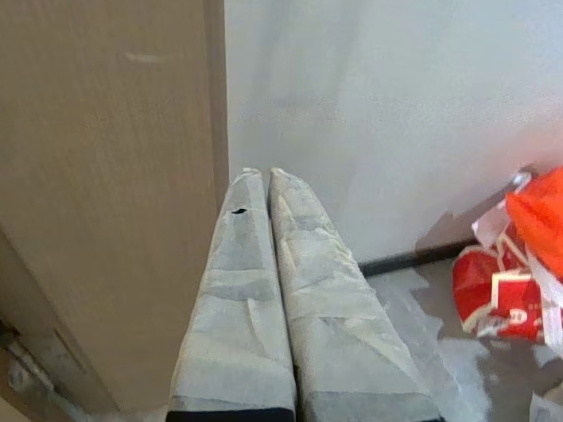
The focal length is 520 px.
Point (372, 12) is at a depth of 21.2 inches.
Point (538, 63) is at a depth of 27.1 inches.
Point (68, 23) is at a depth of 11.0 inches.
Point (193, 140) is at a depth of 14.9 inches.
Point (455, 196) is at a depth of 35.6 inches.
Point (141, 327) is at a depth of 23.3 inches.
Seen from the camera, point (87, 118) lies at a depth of 13.1 inches.
